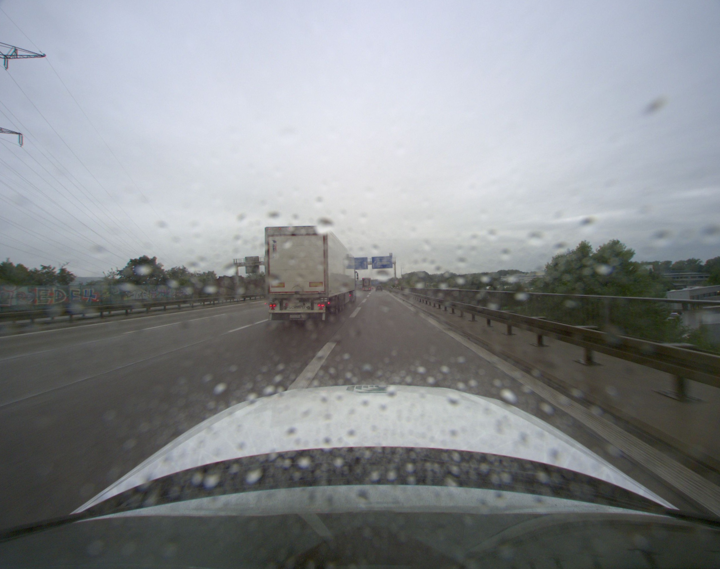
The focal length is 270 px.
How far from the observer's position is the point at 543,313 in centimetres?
707

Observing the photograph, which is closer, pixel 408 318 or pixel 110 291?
pixel 408 318

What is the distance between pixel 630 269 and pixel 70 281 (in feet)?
217

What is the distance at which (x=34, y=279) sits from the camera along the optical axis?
108 feet

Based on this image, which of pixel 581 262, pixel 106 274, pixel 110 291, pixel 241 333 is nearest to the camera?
pixel 241 333

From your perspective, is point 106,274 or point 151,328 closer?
point 151,328

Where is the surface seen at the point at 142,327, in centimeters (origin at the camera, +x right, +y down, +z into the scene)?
(-915, 179, 1108)

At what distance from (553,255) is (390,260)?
155 feet

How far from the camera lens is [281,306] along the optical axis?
9.98 metres

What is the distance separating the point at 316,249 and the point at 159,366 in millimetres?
5818

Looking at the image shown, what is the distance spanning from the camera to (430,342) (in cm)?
714

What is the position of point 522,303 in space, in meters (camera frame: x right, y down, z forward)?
(4.75, 0.60, 8.13)

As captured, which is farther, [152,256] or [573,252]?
[152,256]

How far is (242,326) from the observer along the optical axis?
386 inches

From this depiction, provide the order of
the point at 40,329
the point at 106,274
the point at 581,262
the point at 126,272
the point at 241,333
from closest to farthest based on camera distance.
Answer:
the point at 241,333, the point at 40,329, the point at 581,262, the point at 106,274, the point at 126,272

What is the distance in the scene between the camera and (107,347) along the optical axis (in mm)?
7284

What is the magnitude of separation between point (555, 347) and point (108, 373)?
884 centimetres

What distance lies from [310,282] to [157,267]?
50.0 meters

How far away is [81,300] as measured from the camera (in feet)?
101

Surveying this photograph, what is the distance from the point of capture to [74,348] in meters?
7.31

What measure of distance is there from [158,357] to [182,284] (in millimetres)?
51513

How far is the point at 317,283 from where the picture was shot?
32.7 feet

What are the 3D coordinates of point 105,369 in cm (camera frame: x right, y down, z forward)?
(-513, 168, 532)
